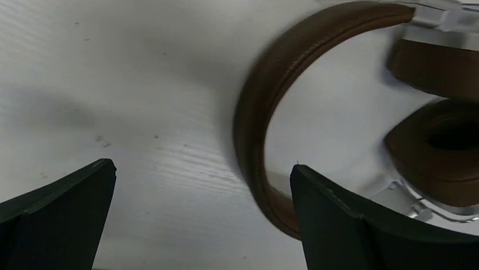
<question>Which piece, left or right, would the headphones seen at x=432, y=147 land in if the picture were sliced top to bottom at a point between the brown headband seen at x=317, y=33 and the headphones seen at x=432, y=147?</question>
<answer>right</answer>
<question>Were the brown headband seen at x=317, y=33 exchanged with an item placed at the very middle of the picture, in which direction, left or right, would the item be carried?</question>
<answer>right</answer>
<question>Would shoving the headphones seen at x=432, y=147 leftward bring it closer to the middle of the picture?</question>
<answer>yes</answer>
